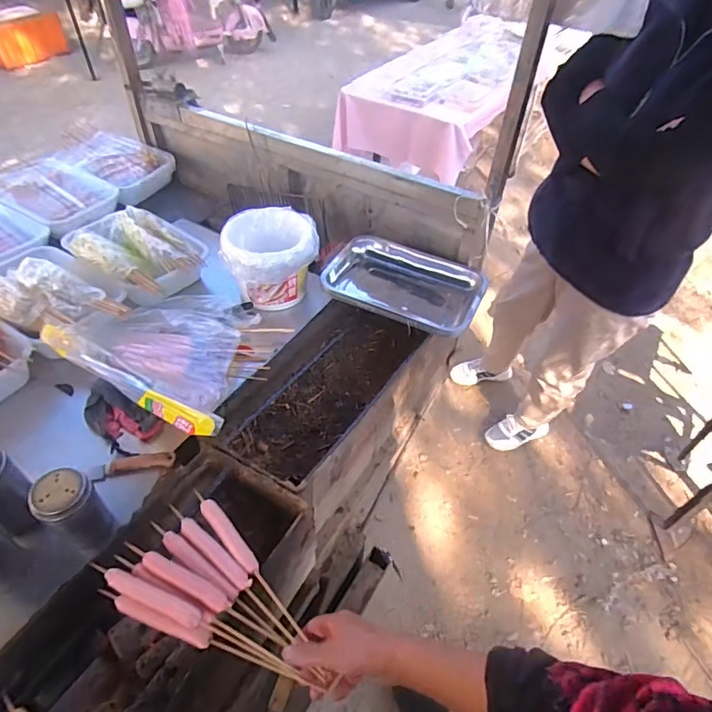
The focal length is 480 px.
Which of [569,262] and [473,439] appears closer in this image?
[569,262]

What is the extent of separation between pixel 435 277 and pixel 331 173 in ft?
1.027

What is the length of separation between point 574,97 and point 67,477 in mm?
1091

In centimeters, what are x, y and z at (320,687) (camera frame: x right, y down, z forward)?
(-3.9, 36.2, 52.6)

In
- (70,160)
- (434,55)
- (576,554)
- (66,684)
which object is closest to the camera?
(66,684)

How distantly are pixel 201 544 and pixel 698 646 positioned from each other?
134.0 centimetres

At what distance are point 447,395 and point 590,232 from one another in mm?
918

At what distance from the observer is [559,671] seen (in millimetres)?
366

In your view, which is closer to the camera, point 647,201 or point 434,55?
point 647,201

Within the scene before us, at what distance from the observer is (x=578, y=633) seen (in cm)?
125.5

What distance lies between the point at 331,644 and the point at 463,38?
8.959 feet

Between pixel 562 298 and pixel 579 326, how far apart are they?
8.4 cm

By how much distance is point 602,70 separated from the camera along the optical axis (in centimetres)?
91.4

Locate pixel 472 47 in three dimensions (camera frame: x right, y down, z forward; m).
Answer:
(0.553, -1.469, 2.292)

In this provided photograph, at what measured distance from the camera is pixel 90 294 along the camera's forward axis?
2.799 ft

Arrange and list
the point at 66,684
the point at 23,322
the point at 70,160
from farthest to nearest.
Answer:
the point at 70,160 → the point at 23,322 → the point at 66,684

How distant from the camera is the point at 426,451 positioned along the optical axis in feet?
5.388

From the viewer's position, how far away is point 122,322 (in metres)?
0.865

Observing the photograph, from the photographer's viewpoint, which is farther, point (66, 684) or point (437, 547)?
point (437, 547)

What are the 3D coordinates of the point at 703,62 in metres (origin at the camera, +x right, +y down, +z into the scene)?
(0.552, -0.465, 0.765)

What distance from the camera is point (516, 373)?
1.847 metres

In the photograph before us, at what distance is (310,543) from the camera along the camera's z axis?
714mm

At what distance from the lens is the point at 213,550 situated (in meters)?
0.603
